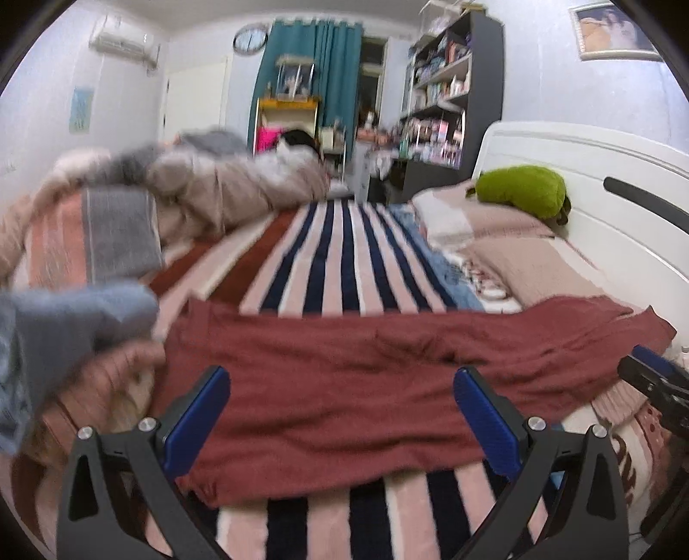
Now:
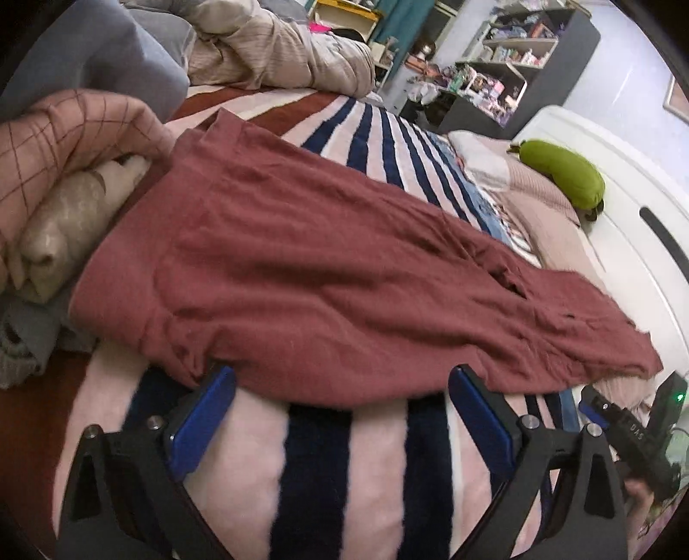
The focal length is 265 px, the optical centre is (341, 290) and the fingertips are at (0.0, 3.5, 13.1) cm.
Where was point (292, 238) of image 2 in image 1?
[257, 402]
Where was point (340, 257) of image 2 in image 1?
[292, 409]
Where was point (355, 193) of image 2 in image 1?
[302, 347]
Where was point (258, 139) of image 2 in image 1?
[224, 317]
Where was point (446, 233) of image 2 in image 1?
[382, 350]
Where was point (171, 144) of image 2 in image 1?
[162, 355]
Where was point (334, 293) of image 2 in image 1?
[290, 435]
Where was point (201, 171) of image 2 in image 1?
[189, 363]
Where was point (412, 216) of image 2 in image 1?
[350, 348]
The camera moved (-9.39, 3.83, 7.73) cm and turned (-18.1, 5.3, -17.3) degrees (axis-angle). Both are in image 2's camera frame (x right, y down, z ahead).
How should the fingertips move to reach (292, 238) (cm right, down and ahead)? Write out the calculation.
Match in image 1: (257, 402)
Lens distortion: too large to triangulate
Depth by eye ≈ 17.6 cm
Right of the camera ≈ -3.4 cm
Down from the camera ≈ -3.5 cm
From the fingertips = (right, down, depth) - fingertips = (-3.4, -3.5, 17.6) - (0.0, 3.5, 13.1) = (-3.4, -7.0, 4.5) cm
If I closed now, would that point be between the fingertips? no
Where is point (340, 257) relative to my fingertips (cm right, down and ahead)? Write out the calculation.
Match in image 1: (292, 409)
Lens distortion: too large to triangulate
Depth by eye ≈ 17.0 cm
Right of the camera = (x - centre x) * depth / focal length = (340 - 341) * 17.0 / 265 = -0.1 cm
Down from the camera = (y - centre y) * depth / focal length = (257 - 290) * 17.0 / 265 = -2.1 cm
From the fingertips = (right, down, depth) - fingertips = (-0.1, -2.1, 17.0) - (0.0, 3.5, 13.1) = (-0.1, -5.6, 3.9) cm
If I closed now, would that point be between the fingertips? no
